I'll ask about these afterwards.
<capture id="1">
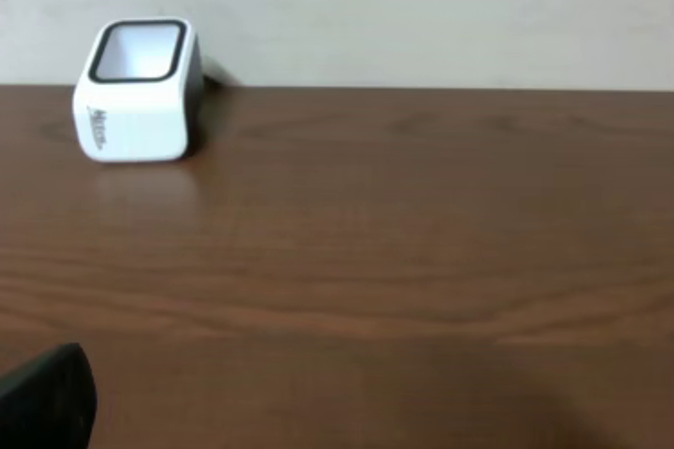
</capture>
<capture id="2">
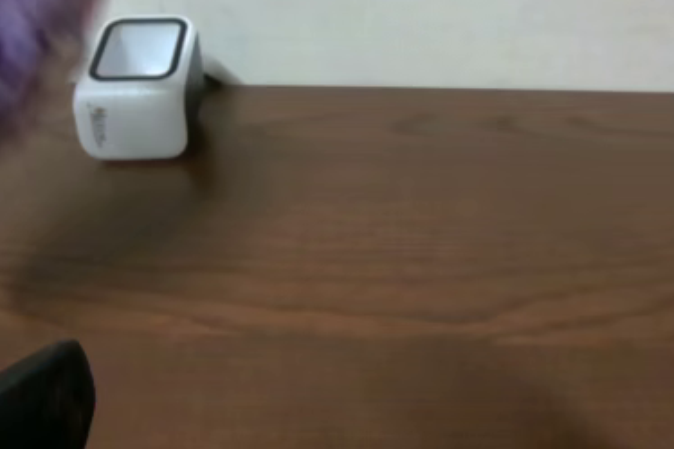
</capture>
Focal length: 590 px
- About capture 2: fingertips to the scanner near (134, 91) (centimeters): 41.8
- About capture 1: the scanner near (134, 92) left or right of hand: left
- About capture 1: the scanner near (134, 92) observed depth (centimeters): 45.5
